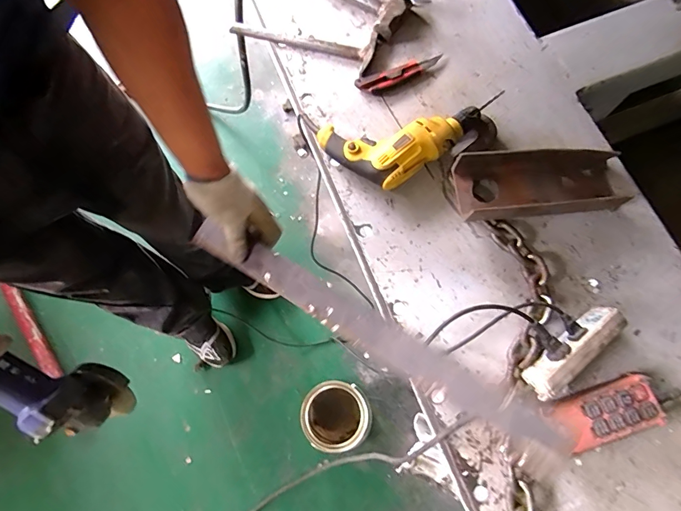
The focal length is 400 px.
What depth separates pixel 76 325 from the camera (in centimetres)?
116.0

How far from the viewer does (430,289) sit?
2.195 feet

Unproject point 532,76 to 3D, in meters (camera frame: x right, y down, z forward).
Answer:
(0.384, -0.357, 0.797)

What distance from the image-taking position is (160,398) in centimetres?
112.4

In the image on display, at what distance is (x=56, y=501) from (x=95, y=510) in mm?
108

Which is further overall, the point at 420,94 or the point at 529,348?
the point at 420,94

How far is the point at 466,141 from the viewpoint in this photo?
741mm

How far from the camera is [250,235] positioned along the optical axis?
588 millimetres

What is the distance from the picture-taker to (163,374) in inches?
45.09

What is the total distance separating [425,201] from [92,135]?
516 mm

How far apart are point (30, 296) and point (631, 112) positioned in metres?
2.055

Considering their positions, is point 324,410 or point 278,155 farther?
point 278,155

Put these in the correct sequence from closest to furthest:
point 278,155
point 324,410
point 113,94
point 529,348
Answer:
1. point 113,94
2. point 529,348
3. point 324,410
4. point 278,155

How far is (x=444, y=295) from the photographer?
2.175 ft

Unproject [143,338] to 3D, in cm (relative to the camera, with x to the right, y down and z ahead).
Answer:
(-57.7, 24.3, 116.7)

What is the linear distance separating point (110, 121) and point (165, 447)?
90.1 cm

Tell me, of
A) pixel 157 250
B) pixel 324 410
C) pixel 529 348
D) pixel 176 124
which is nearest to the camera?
pixel 176 124

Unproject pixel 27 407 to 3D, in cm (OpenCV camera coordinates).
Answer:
(-41.3, 20.1, 52.7)

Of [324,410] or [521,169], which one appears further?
[324,410]

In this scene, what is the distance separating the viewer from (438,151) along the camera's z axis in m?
0.684

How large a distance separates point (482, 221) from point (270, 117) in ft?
3.113

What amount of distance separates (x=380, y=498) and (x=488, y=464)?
1.877 ft

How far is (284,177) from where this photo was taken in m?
1.312
